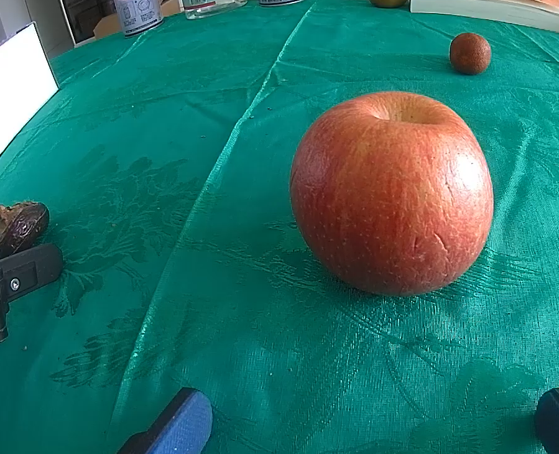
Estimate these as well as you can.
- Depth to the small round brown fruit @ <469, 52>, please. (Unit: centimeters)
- 22cm
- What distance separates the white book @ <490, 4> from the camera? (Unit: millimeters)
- 320mm
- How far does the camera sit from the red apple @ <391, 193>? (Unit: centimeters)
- 9cm
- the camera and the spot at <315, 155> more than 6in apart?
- No
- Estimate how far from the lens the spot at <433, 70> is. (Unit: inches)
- 9in
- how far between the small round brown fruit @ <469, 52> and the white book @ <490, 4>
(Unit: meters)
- 0.19m
